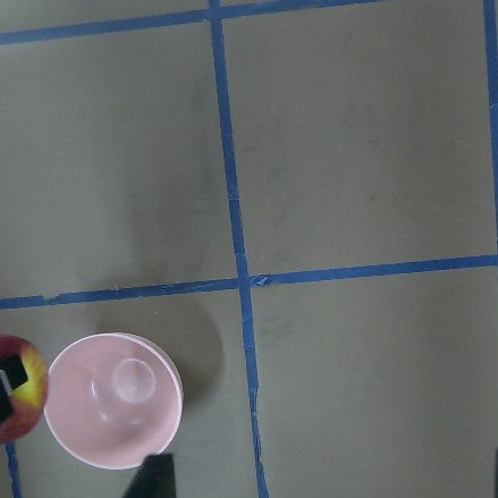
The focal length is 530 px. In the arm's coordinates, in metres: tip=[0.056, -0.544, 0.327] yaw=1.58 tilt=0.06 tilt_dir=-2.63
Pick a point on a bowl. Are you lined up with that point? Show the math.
Bowl: at (112, 411)
Going straight down, the gripper lands at: (319, 318)
Gap right in the picture ≈ -0.199 m
Gap up in the picture ≈ -0.087 m
Picture right, in the arm's axes = (cos(yaw), sin(yaw)) = (cos(1.58), sin(1.58)) = (-0.009, 1.000)
Picture up, in the arm's axes = (-sin(yaw), cos(yaw)) = (-1.000, -0.009)
Move = gap right * picture right + gap up * picture up = -0.199 * (-0.009, 1.000) + (-0.087) * (-1.000, -0.009) = (0.089, -0.198) m
Target = tip + move = (0.056, -0.544) + (0.089, -0.198) = (0.145, -0.742) m
Distance to move = sqrt(0.089^2 + (-0.198)^2) = 0.217 m
Lined up (within 0.02 m)? 0.217 >= 0.02, so no
